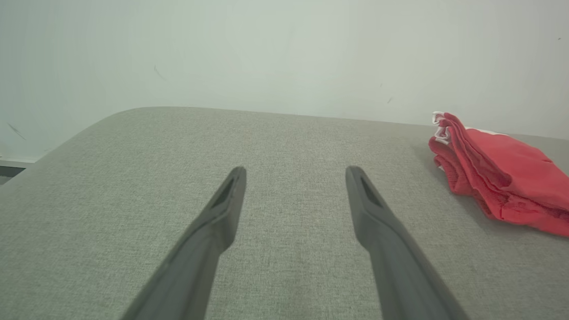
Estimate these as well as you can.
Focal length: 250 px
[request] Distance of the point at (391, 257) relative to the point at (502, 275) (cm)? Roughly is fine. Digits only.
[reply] 22
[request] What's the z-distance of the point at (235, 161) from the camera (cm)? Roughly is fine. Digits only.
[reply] 31
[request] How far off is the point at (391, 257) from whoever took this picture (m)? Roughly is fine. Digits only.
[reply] 0.07
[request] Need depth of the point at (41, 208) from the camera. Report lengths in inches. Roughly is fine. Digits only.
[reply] 10
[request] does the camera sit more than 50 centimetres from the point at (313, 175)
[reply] No.
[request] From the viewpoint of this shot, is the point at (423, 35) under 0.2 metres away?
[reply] No.
